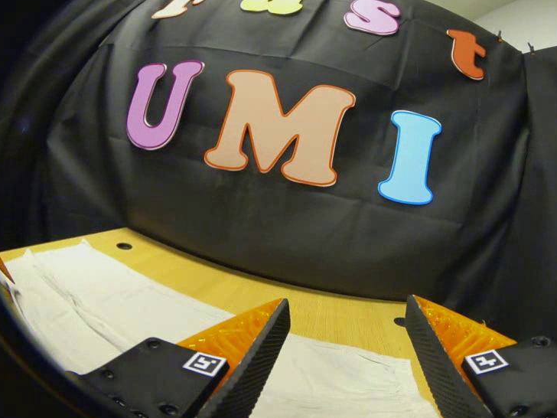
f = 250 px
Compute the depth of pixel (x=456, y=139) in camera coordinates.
about 55.2 cm

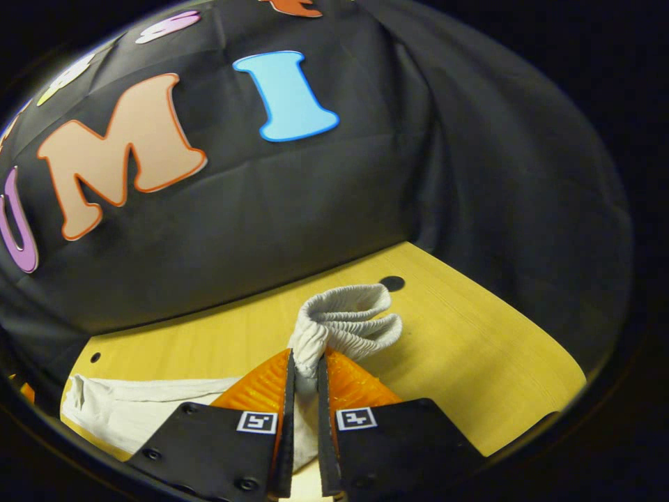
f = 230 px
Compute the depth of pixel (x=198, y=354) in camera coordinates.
about 33.2 cm

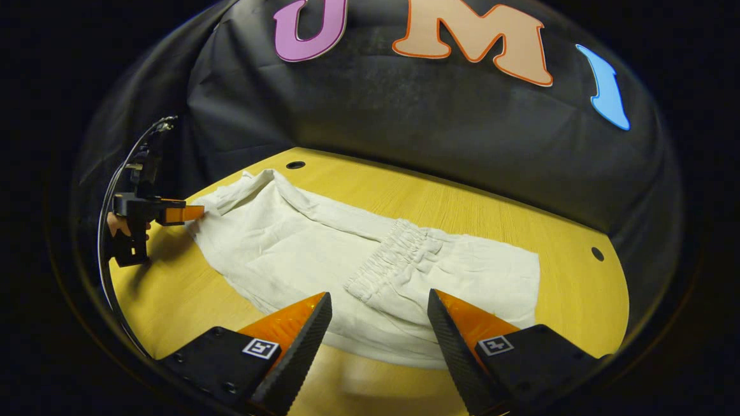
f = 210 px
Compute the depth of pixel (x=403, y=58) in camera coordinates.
about 33.0 cm

